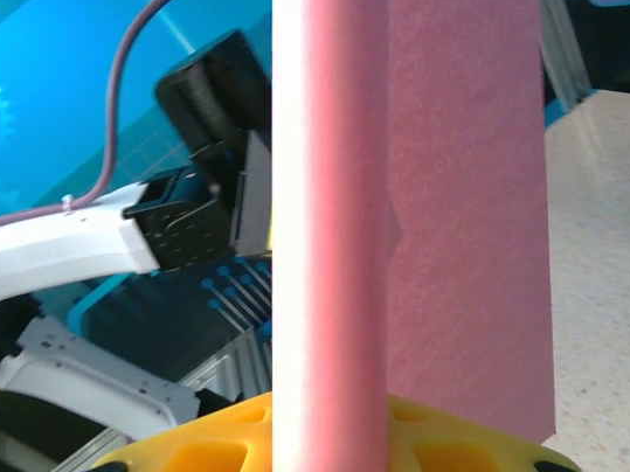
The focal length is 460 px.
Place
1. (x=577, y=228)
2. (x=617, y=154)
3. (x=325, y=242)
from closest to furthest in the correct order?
(x=325, y=242), (x=577, y=228), (x=617, y=154)

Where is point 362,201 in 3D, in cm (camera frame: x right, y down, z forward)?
(0.6, -0.4, 5.6)

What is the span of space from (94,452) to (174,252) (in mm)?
731

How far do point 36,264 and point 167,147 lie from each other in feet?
1.252

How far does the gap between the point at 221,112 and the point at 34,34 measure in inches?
19.25

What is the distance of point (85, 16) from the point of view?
62.0cm

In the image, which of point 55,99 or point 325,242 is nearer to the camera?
point 325,242

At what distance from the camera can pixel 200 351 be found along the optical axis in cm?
86.1

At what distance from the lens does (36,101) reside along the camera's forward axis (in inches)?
25.27

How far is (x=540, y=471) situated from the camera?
5.9 cm

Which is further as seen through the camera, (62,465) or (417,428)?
(62,465)

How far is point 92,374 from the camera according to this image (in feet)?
1.444

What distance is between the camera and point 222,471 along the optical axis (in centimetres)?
7.1

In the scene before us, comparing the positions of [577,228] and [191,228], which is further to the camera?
[577,228]

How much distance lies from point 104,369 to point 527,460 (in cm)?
46.9

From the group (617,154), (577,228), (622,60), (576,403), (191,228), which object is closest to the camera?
(191,228)

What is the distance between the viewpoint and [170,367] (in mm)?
859

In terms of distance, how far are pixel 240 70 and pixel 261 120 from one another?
3.3 cm

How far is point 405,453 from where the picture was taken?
0.065 meters

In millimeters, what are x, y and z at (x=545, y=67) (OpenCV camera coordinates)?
(408, -300, 804)

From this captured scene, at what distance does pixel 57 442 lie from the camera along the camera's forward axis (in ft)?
4.959

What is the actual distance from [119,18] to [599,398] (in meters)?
0.729

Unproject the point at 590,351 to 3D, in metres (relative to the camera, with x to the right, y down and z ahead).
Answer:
(0.280, 0.117, 0.455)
